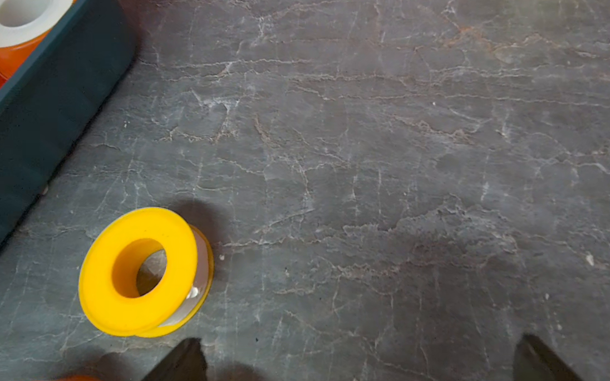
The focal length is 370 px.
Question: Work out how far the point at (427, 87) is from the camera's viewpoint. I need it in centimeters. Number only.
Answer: 24.2

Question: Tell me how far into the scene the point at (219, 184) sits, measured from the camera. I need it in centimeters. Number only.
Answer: 24.1

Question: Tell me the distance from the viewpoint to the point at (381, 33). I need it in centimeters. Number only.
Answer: 26.3

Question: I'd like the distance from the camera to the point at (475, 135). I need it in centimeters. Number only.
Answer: 22.6

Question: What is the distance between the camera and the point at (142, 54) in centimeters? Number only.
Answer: 28.6

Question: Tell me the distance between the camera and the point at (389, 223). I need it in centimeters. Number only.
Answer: 21.6

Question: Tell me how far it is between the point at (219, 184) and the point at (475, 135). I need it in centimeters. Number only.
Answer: 16.3

